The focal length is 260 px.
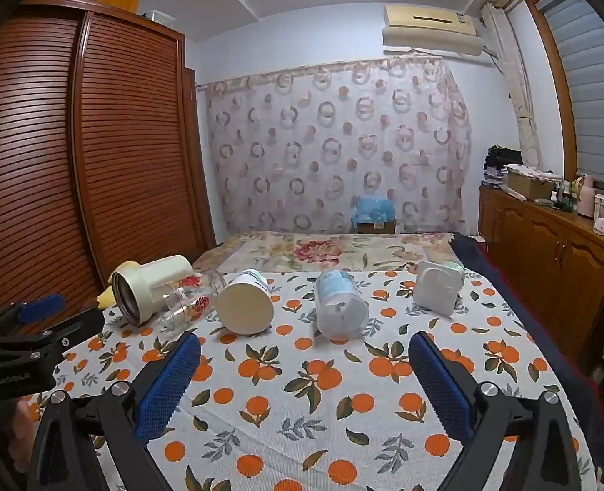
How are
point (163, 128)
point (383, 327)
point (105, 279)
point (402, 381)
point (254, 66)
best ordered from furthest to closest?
point (254, 66)
point (163, 128)
point (105, 279)
point (383, 327)
point (402, 381)

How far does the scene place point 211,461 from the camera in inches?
5.47

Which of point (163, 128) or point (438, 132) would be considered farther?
point (438, 132)

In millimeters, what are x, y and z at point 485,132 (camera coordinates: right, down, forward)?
(1578, -1019, 1653)

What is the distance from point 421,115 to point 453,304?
2042 millimetres

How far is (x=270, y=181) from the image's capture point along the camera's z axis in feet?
7.399

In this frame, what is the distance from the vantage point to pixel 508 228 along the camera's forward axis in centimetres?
139.8

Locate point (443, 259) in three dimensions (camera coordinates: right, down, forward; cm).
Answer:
(66.2, 5.9, 107.7)

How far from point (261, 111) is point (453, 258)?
1929 millimetres

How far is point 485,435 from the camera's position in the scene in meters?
0.039

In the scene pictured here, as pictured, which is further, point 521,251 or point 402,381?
point 521,251

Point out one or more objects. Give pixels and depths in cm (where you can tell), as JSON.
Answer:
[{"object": "white paper cup", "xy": [247, 304], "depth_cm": 29.5}, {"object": "cream steel tumbler", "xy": [148, 286], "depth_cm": 33.1}, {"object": "clear flowered glass", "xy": [188, 298]}, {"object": "frosted blue-label cup", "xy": [339, 305], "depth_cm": 26.5}]

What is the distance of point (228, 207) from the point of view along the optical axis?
95.29 inches

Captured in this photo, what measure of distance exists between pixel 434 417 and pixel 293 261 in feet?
3.605

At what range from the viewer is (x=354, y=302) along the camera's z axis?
0.874ft

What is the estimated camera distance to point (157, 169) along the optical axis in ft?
3.605

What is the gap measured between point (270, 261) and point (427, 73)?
6.541 feet

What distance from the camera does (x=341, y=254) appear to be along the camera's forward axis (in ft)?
4.121
